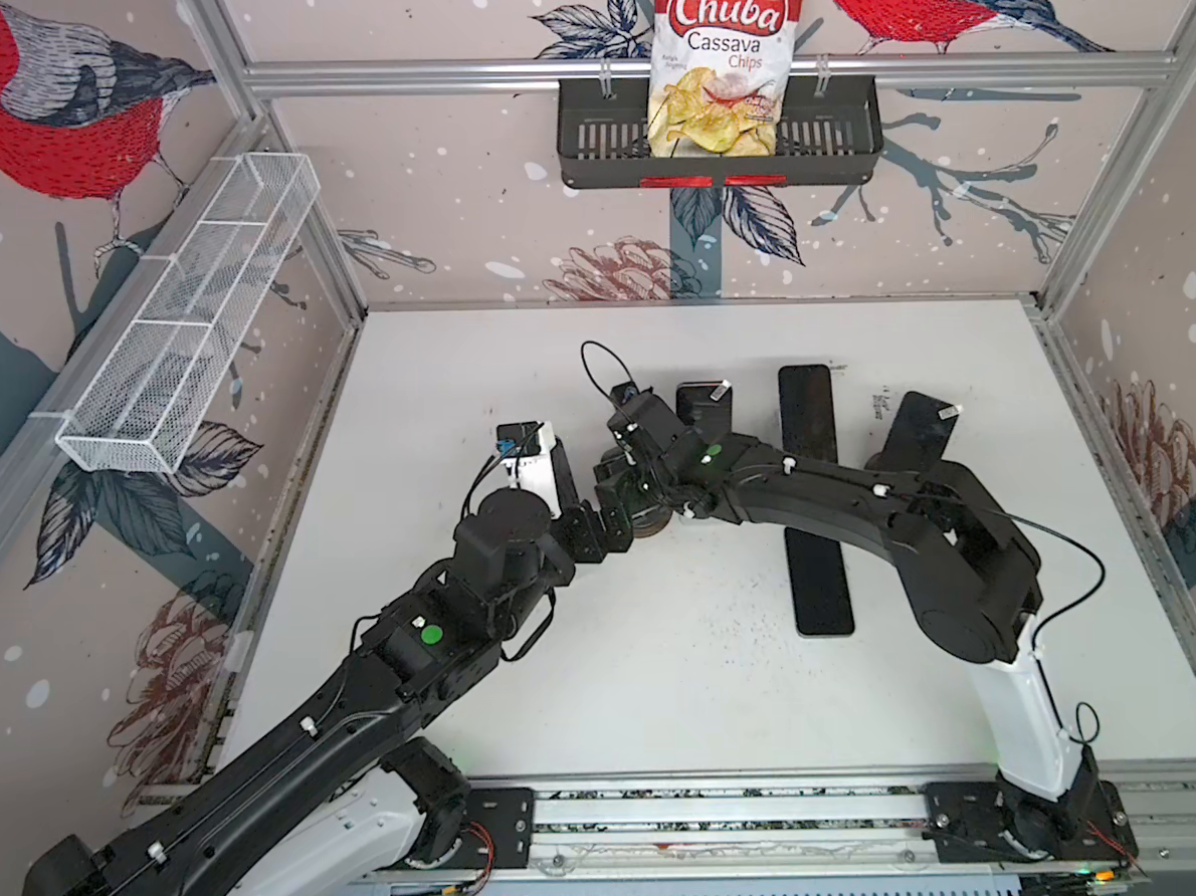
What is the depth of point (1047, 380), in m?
1.137
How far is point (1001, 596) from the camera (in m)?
0.538
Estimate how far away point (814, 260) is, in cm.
123.0
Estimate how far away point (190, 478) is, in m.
0.867
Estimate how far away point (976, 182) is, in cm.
111.2
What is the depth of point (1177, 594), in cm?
96.5
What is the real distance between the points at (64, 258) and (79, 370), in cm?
11.5
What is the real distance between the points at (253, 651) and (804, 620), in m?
0.667
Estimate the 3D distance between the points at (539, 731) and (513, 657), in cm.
24.3
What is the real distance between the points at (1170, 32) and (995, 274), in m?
0.419
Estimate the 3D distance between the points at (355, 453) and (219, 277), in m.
0.333
